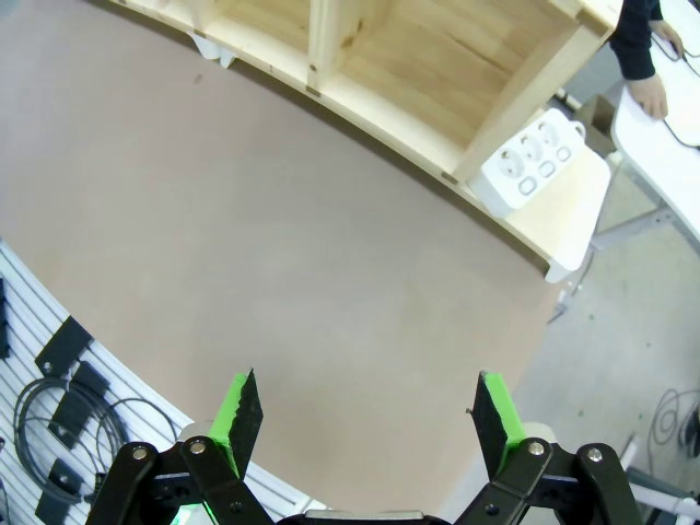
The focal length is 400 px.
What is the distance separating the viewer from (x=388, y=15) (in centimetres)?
45.3

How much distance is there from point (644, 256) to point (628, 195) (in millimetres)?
332

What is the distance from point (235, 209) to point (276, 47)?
21.1cm

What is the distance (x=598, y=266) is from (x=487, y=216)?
142.7cm

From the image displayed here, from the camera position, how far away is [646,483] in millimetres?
1349

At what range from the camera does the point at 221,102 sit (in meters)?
0.490

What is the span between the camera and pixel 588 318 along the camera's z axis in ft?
4.961

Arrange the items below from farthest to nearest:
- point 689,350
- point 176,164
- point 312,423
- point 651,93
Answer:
point 689,350, point 651,93, point 176,164, point 312,423

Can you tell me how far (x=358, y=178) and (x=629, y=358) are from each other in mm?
1743

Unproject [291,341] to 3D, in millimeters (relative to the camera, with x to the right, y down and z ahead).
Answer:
(-69, 81, 450)

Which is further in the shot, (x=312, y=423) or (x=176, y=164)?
(x=176, y=164)

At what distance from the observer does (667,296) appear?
5.323ft

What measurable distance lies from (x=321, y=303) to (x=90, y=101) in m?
0.465

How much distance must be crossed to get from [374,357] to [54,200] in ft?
1.593

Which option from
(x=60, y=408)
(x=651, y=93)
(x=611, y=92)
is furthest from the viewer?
(x=611, y=92)

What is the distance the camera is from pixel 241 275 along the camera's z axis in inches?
17.93

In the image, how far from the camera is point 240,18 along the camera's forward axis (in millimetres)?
438

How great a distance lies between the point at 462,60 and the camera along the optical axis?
46.2cm

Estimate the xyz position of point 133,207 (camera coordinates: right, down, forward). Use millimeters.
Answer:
(-278, -82, 452)

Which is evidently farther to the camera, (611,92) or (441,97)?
(611,92)

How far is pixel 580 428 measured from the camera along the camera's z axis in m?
1.424

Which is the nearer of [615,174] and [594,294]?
[594,294]

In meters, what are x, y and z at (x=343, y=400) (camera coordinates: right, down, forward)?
(-0.008, 0.150, 0.445)
